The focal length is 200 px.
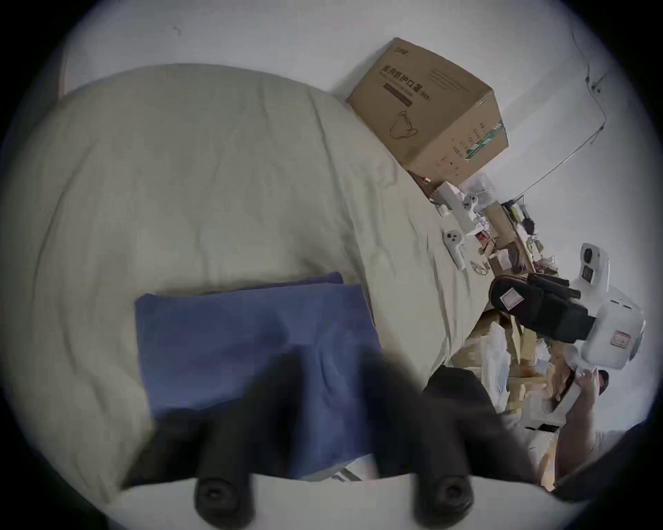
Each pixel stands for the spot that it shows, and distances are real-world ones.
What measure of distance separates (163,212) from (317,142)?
36.4 centimetres

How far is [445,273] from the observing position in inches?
17.80

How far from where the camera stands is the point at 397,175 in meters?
0.577

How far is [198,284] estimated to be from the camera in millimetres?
166

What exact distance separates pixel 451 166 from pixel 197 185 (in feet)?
3.180

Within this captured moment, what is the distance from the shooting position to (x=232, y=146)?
264 millimetres

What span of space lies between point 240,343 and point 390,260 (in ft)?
0.912

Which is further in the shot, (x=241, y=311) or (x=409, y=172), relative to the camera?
(x=409, y=172)

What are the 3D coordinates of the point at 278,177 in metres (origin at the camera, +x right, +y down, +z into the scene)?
(-0.085, -0.142, 0.285)

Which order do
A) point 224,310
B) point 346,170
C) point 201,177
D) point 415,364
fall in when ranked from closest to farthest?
point 224,310, point 201,177, point 415,364, point 346,170

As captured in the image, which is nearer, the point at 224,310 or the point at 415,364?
the point at 224,310

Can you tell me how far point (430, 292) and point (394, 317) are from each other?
140 millimetres

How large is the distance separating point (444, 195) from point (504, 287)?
848 mm

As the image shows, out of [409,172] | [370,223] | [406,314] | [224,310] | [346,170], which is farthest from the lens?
[409,172]

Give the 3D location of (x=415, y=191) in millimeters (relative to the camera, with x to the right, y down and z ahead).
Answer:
(286, -254, 602)

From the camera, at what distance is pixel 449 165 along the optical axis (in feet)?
2.368

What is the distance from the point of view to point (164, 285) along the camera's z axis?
0.475 feet

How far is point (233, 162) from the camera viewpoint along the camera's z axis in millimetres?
251

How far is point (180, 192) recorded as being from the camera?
0.188 meters

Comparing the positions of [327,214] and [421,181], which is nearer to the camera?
[327,214]

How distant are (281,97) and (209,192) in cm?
49.4

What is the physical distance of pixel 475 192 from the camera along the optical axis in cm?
99.4

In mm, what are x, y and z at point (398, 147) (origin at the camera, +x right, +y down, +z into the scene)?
(270, -483, 677)
